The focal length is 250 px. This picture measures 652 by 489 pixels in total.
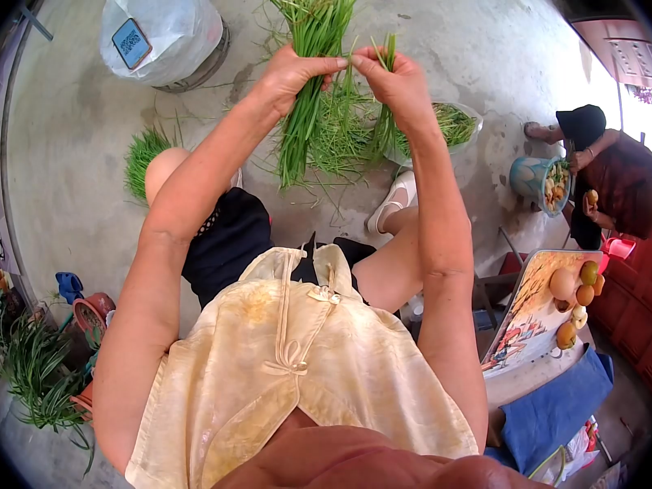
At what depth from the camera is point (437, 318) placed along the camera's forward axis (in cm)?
28.3

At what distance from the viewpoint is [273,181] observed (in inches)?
30.51

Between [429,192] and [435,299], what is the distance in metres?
0.144

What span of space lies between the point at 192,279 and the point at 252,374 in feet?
0.939

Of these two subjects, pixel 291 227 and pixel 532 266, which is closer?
pixel 532 266

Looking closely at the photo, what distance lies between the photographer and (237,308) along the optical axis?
0.801 feet

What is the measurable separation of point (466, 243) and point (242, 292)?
0.981ft

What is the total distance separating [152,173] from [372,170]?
0.665 m

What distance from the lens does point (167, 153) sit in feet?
0.972

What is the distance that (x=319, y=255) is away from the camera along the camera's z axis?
57.0 centimetres

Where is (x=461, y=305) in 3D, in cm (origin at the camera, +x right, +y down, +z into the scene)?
(17.6, 8.0, 28.6)

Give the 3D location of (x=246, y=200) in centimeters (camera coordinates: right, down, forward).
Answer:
(-17.5, -9.7, 52.7)

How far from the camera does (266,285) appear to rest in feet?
1.021

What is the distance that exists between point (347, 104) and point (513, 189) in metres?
0.802

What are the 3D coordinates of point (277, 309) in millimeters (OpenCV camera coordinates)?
(-56, 76, 282)

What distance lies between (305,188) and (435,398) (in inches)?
28.46

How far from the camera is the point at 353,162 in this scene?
784mm

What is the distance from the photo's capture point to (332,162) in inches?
30.50

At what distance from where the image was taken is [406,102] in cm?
23.9
